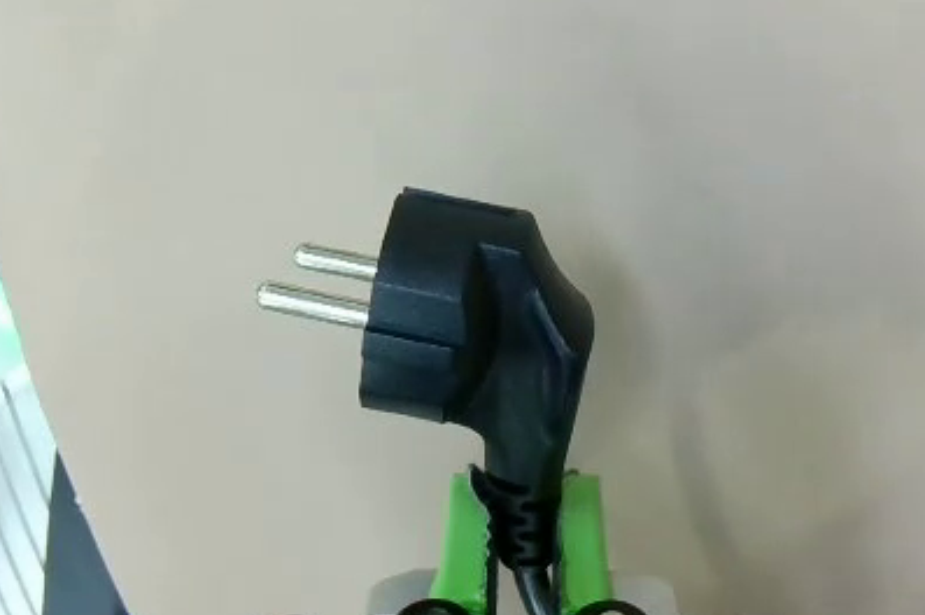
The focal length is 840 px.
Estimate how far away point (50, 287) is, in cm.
26.5
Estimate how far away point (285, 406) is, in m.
0.23
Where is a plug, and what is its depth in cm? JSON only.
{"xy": [478, 334], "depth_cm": 11.4}
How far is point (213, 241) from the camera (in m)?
0.24
